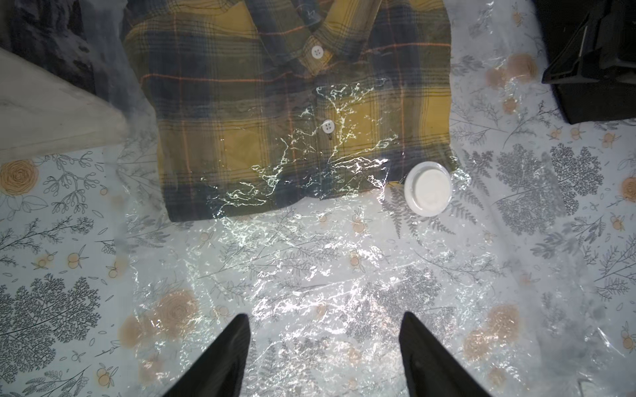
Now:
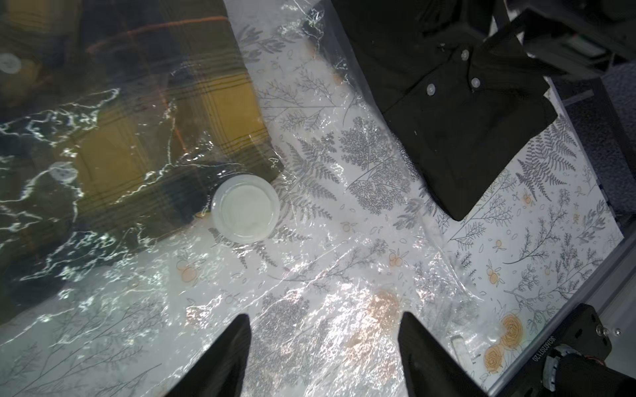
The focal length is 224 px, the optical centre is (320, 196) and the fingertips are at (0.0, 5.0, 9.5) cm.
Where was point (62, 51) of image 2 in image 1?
[357, 50]
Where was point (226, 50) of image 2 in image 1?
[445, 68]
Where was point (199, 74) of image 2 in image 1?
[426, 82]
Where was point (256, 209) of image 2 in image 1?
[439, 191]
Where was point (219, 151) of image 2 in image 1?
[420, 140]
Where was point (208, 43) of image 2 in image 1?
[436, 62]
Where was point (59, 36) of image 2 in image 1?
[355, 41]
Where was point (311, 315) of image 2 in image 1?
[440, 298]
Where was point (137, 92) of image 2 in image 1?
[389, 86]
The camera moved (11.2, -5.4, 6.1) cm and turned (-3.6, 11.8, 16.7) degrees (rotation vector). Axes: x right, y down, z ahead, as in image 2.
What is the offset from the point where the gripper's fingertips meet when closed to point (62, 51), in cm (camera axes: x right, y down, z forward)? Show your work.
In image 1: (357, 50)
Lens distortion: small
With the camera's turn undone = (357, 50) rotated by (3.6, -11.8, -16.7) degrees = (264, 30)
Shift in x = 264 - 62 = 202 px
Pixels from centre = 264 - 320 = -56 px
Depth = (focal length × move right - pixels from centre × move ahead) / shift = (224 × 11.2 - (-56) × 6.1) / 202 = (2508.8 - (-341.6)) / 202 = 2850.4 / 202 = 14.1 cm
Right of the camera ≈ -16.4 cm
Down from the camera ≈ -8.6 cm
Offset = (right, down, depth) - fingertips = (-16.4, -8.6, 14.1) - (0.0, 5.0, 9.5) = (-16.4, -13.6, 4.6) cm
Would the fingertips close on that exact spot? no
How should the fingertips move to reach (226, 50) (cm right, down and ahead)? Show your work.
In image 1: (445, 68)
Lens distortion: small
With the camera's turn undone = (445, 68) rotated by (3.6, -11.8, -16.7) degrees = (353, 35)
Shift in x = 353 - 226 = 127 px
Pixels from centre = 353 - 320 = 33 px
Depth = (focal length × move right - pixels from centre × move ahead) / shift = (224 × 11.2 - 33 × 6.1) / 127 = (2508.8 - 201.3) / 127 = 2307.5 / 127 = 18.2 cm
Right of the camera ≈ -7.7 cm
Down from the camera ≈ -11.2 cm
Offset = (right, down, depth) - fingertips = (-7.7, -11.2, 18.2) - (0.0, 5.0, 9.5) = (-7.7, -16.2, 8.7) cm
Would the fingertips close on that exact spot? no
